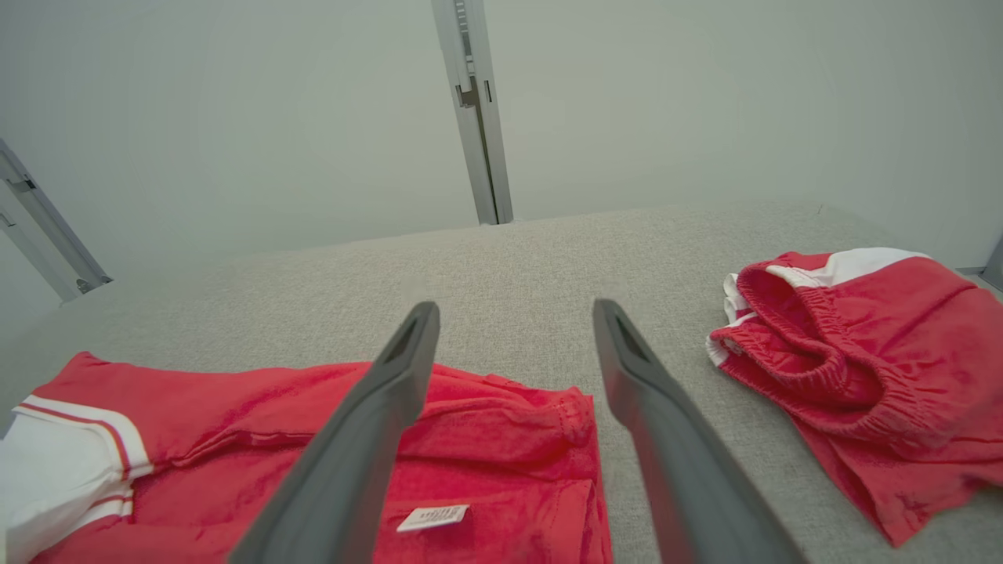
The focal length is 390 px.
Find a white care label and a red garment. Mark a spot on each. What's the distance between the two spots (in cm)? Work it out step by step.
White care label: at (426, 518), depth ~ 16.9 cm
Red garment: at (862, 339), depth ~ 20.6 cm
Difference across the image ~ 24.2 cm
Depth difference = 20.6 - 16.9 = 3.7 cm
Straight-line distance = sqrt(difference across the image**2 + depth difference**2) = sqrt(24.2**2 + 3.7**2) = 24.5 cm
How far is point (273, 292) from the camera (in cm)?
41.4
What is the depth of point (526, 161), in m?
0.73
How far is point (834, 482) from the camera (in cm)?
18.1
